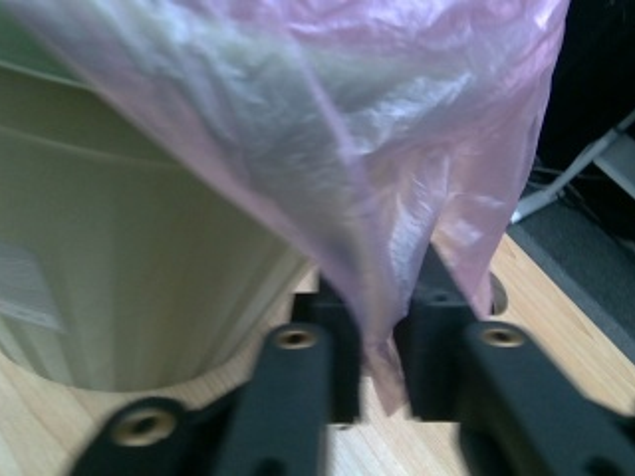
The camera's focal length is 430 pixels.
Looking through the camera, pixel 131,195 is about 0.11 m away.
The range from the camera to pixel 590,181 is 1.82 m.
Of the pair pixel 370,445 and pixel 550,181, the one farther out is pixel 550,181.
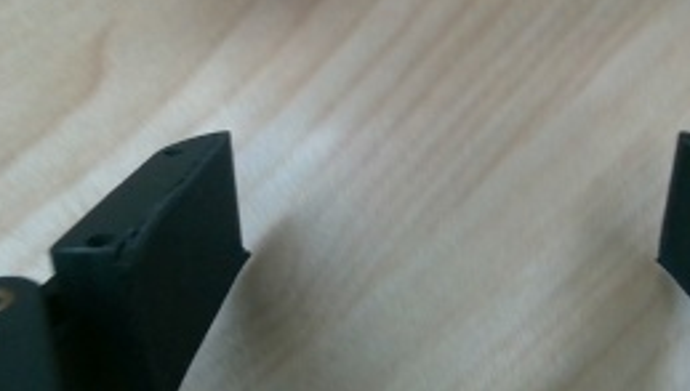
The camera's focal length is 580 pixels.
Looking through the camera, pixel 302,293 is about 0.11 m away.
The range from the camera to pixel 462,160 is 0.11 m.
Of the pair pixel 257,264 and pixel 129,272, the one farther out is pixel 257,264.
